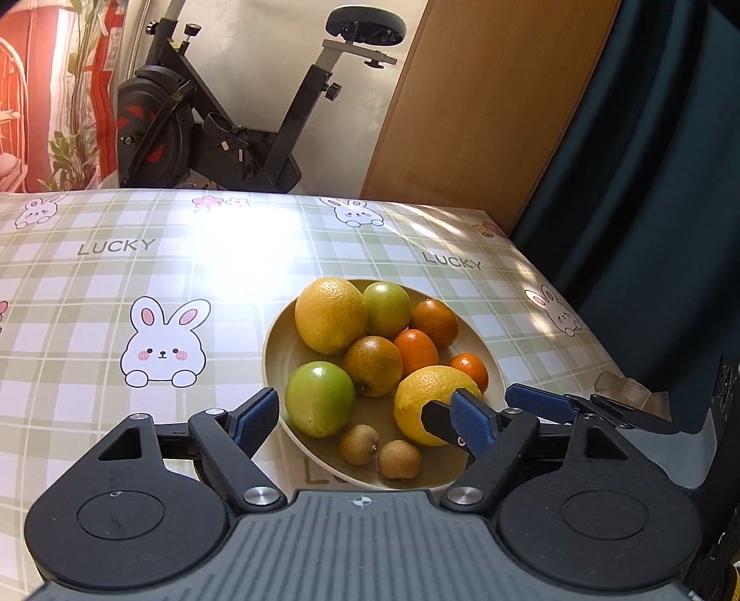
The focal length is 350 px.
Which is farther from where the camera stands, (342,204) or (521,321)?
(342,204)

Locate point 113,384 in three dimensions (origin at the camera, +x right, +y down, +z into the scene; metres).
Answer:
(-0.178, 0.052, 0.197)

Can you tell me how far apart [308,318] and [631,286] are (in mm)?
452

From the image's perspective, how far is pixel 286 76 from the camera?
3.353 feet

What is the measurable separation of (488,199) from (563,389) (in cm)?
41.6

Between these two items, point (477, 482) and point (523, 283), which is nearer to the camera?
point (477, 482)

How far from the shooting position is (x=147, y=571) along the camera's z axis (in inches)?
1.36

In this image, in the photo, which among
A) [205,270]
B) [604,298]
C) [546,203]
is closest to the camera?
[205,270]

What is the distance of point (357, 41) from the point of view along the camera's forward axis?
0.693 metres

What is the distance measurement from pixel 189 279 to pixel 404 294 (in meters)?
0.194

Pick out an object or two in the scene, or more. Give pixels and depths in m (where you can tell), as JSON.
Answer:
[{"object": "beige plate", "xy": [277, 351], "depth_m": 0.244}, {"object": "wooden panel", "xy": [486, 93], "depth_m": 0.473}, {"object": "exercise bike", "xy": [208, 115]}, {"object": "longan", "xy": [358, 444], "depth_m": 0.203}, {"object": "dark curtain", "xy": [648, 184]}, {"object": "green fruit", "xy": [319, 397], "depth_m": 0.200}]

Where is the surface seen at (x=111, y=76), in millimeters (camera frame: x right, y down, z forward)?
(-768, -723, 651)

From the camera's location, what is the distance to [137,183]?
1.001 metres

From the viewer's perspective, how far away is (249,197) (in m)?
0.423

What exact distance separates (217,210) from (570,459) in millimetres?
418

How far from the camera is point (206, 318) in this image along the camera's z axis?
0.265 m

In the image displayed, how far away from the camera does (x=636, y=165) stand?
1.230 ft

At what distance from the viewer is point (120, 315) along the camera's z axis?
23.8 cm
